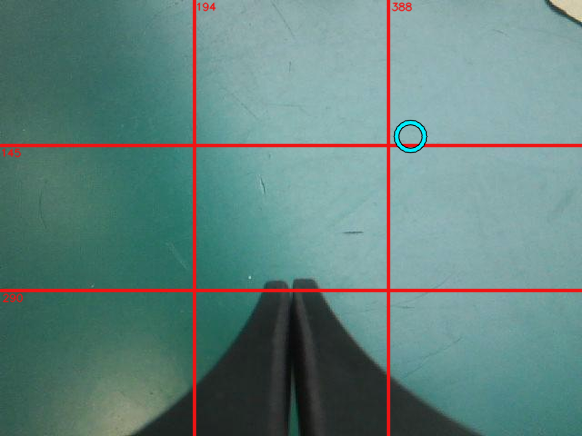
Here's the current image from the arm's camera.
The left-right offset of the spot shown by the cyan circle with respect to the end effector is 62 mm right.
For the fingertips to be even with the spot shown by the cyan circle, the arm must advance 122 mm.
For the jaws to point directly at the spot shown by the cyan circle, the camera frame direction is up.
